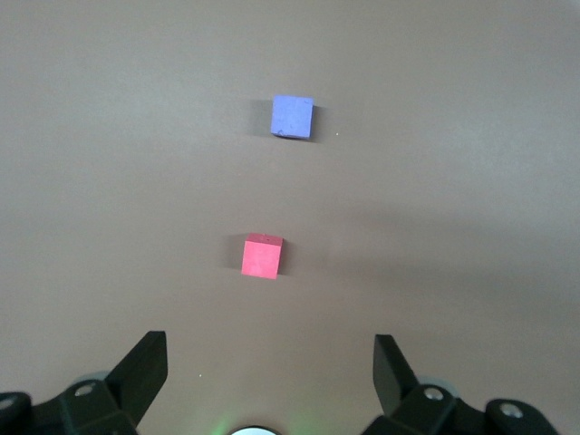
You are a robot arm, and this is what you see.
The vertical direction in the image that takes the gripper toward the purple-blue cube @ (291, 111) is up.
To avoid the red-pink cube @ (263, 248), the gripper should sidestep right.
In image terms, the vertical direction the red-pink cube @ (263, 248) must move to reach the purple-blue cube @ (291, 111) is up.
